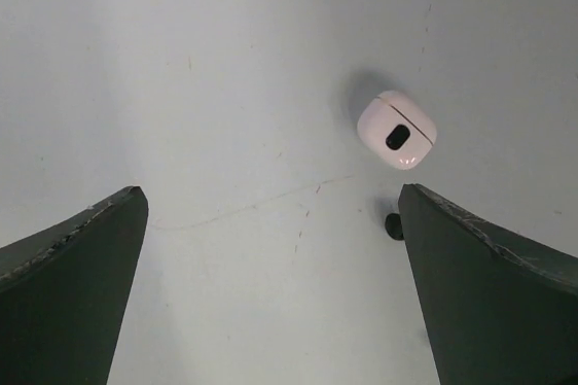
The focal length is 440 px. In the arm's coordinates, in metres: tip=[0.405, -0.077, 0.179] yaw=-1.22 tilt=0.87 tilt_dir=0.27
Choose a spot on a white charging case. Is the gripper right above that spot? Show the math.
White charging case: pixel (396, 128)
Going straight down, the gripper lands at: (250, 165)
Offset right in the image ~ 0.100 m
Offset up in the image ~ 0.025 m
Image right, in the arm's axes = (cos(yaw), sin(yaw)) = (cos(-1.22), sin(-1.22)) = (0.344, -0.939)
Image up, in the arm's axes = (-sin(yaw), cos(yaw)) = (0.939, 0.344)
Move = offset right * image right + offset up * image up = 0.100 * (0.344, -0.939) + 0.025 * (0.939, 0.344) = (0.058, -0.085) m
Goal = tip + move = (0.405, -0.077) + (0.058, -0.085) = (0.463, -0.162) m
Distance to move = sqrt(0.058**2 + (-0.085)**2) = 0.103 m
Lined up (within 0.02 m)? 0.103 >= 0.02, so no
